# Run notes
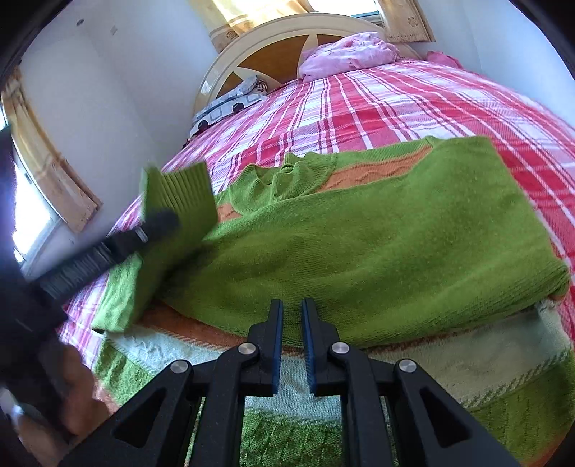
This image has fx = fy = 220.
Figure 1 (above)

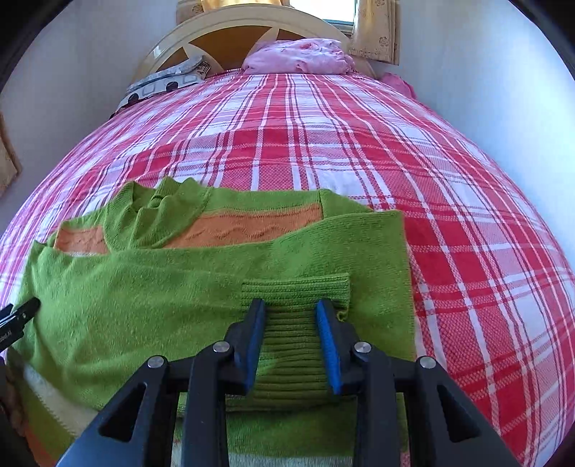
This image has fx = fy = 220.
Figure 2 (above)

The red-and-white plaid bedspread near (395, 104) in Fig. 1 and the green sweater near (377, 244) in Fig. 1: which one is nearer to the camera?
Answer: the green sweater
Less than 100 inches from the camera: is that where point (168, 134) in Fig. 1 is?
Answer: yes
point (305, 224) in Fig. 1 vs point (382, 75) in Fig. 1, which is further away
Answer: point (382, 75) in Fig. 1
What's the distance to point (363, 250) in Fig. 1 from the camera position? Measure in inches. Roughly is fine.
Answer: around 5 inches
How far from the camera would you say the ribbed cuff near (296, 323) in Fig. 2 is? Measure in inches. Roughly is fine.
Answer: around 4 inches
